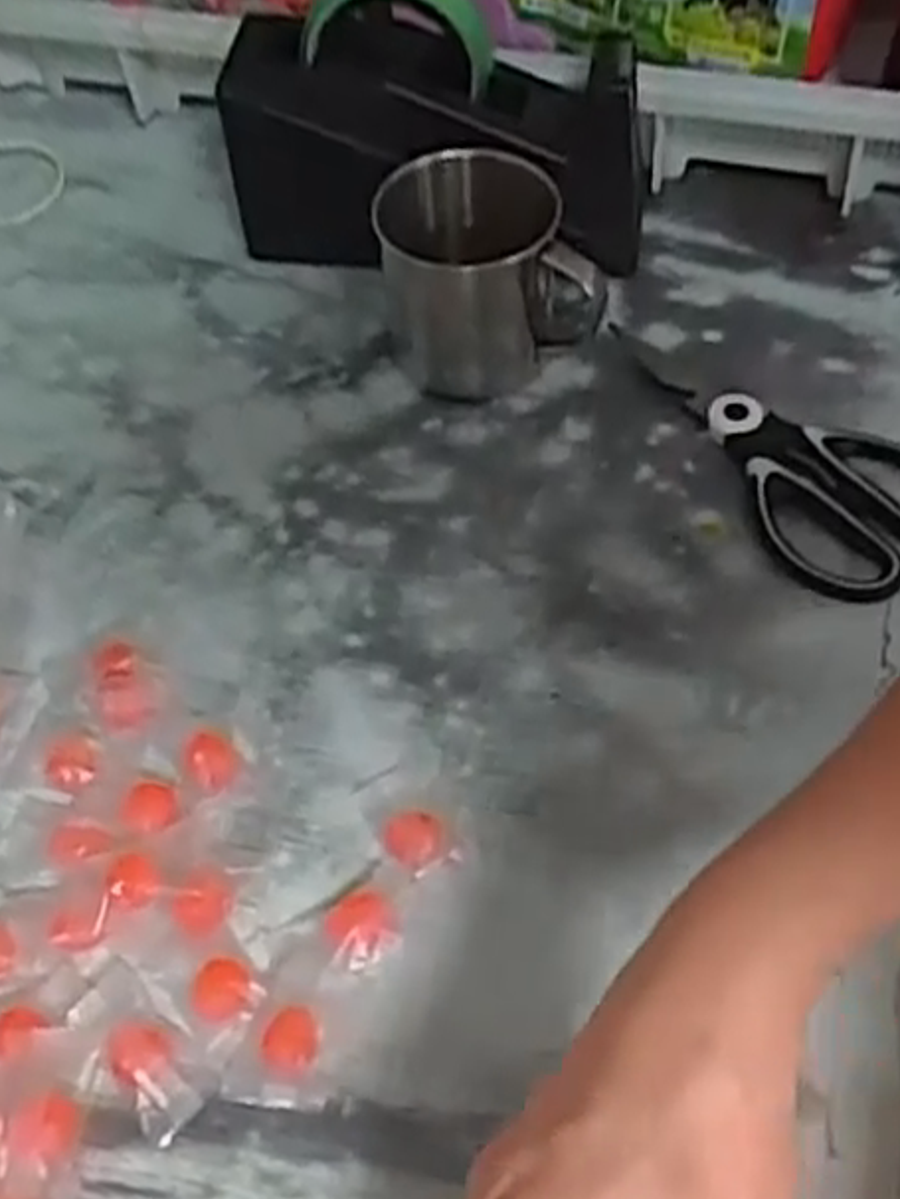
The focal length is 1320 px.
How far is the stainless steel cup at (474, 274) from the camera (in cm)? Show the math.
Opposite edges: (479, 148), (479, 401)
Physical size ≈ 11.6 cm
Size in pixels = 401 − 148 = 253 px
Depth = focal length × physical size / size in pixels = 1320 × 11.6 / 253 = 60.5 cm
